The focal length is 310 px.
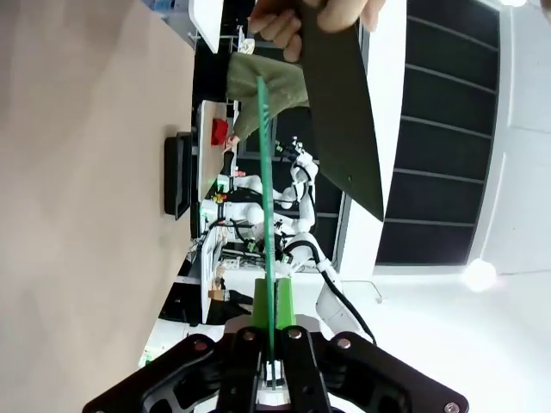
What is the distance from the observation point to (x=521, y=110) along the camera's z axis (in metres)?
3.883

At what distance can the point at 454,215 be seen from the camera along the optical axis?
5187 mm

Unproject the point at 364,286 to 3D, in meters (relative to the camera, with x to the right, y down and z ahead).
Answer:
(1.513, 1.279, 5.026)

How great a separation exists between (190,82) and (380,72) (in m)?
4.119

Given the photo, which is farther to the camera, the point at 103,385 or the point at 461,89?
the point at 461,89

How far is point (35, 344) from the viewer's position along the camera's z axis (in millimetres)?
197

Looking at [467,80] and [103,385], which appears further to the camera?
[467,80]

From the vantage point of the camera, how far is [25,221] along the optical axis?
0.196 m

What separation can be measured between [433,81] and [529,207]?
8.585 ft

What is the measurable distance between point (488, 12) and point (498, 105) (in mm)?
1779

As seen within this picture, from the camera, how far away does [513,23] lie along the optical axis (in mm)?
3553

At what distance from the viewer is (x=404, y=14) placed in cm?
375.6

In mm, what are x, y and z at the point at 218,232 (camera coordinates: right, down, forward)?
(-459, 173, 2490)

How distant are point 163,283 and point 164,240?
9.6 centimetres

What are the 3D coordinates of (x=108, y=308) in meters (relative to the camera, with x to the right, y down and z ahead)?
(-0.224, 0.130, 0.364)

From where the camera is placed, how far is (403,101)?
439.2cm

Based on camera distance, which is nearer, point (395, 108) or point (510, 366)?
point (510, 366)

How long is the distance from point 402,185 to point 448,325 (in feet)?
7.839

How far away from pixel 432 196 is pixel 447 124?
4.242 ft

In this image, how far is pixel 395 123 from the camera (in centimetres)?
435.9

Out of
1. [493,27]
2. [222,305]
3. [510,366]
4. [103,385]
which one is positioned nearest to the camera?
[103,385]

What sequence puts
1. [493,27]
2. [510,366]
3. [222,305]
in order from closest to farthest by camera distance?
1. [222,305]
2. [510,366]
3. [493,27]

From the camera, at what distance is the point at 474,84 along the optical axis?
14.154 feet
